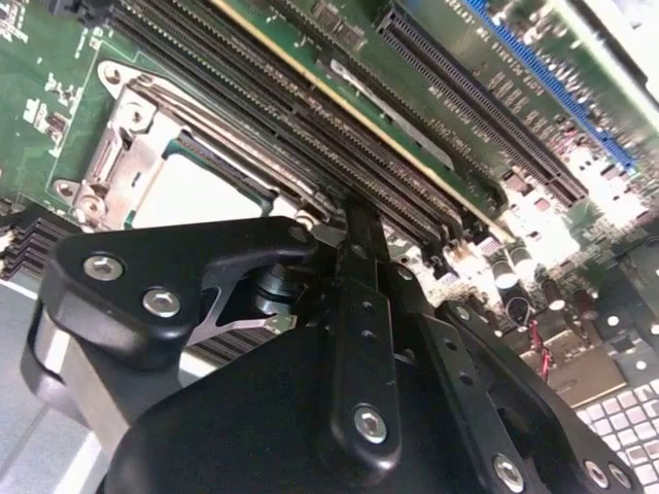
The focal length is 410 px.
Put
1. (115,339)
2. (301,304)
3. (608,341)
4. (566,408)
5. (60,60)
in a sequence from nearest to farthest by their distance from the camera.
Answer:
(115,339) → (566,408) → (301,304) → (60,60) → (608,341)

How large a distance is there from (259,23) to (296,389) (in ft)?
0.277

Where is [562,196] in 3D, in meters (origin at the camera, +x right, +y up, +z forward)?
(0.080, 0.017, 0.139)

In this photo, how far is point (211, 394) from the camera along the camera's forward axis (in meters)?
0.063

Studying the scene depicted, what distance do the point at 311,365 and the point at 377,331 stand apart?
1.6 cm

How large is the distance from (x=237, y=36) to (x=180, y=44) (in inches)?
0.74

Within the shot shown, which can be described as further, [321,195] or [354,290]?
[321,195]

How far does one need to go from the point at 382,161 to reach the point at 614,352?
12.1cm

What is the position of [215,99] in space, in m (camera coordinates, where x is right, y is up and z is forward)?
(-0.037, 0.049, 0.135)

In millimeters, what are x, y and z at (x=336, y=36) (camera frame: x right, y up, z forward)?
(2, 64, 124)

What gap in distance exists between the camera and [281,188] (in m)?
0.154

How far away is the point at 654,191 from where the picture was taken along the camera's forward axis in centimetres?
14.7

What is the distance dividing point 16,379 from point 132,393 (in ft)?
0.494

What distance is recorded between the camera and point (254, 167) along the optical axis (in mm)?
149

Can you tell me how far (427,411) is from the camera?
0.256 feet

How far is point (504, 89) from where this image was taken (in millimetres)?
129

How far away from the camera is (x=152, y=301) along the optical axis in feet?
0.230

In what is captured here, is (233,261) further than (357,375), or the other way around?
(233,261)

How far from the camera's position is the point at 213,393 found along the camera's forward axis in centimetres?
6.4

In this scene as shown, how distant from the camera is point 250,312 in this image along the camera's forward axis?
0.107 metres

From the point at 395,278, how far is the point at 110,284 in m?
0.076

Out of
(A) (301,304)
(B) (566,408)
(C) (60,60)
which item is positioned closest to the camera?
(B) (566,408)

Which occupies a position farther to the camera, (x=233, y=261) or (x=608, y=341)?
(x=608, y=341)
